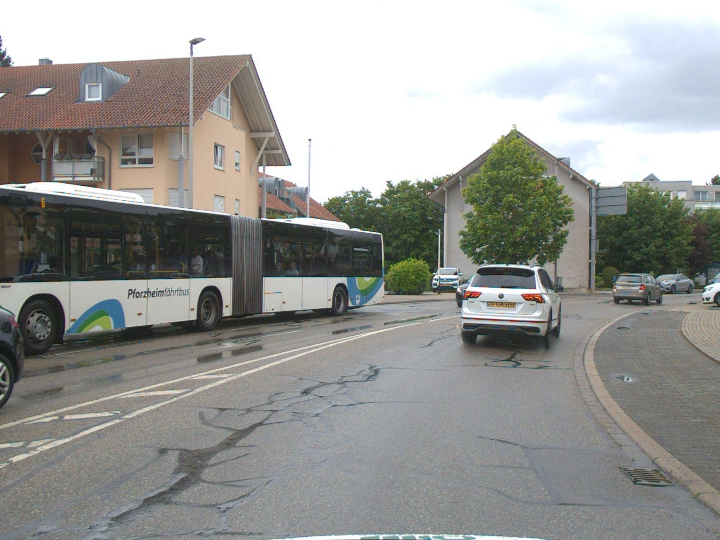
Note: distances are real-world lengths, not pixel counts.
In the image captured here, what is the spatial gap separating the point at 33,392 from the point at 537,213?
41.5 meters

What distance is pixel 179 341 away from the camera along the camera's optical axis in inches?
610

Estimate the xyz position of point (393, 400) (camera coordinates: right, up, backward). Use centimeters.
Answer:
(40, -148, -861)

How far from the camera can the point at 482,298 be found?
14.2m

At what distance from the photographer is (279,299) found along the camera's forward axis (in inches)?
802

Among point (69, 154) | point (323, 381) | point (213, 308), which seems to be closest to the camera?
point (323, 381)

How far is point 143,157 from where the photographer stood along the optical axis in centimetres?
3797

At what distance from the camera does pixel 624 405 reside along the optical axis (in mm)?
8471

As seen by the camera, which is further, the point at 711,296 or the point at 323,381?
the point at 711,296

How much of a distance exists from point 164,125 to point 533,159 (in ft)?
84.0

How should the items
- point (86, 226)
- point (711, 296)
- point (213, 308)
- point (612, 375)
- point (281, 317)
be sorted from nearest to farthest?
1. point (612, 375)
2. point (86, 226)
3. point (213, 308)
4. point (281, 317)
5. point (711, 296)

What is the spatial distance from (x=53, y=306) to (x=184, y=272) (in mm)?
3919

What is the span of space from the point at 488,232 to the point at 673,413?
39.5m

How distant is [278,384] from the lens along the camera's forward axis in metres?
9.67

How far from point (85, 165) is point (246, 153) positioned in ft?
37.7

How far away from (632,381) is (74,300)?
9.73 meters

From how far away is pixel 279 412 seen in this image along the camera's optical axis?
25.8 feet

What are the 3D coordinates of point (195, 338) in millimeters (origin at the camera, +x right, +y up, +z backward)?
(-3599, -1428, -15974)

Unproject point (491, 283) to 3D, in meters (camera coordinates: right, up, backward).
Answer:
(2.57, -0.25, -14.16)

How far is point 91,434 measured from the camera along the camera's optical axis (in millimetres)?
6714

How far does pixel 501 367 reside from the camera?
11669mm

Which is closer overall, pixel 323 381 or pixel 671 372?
pixel 323 381

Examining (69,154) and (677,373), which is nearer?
(677,373)
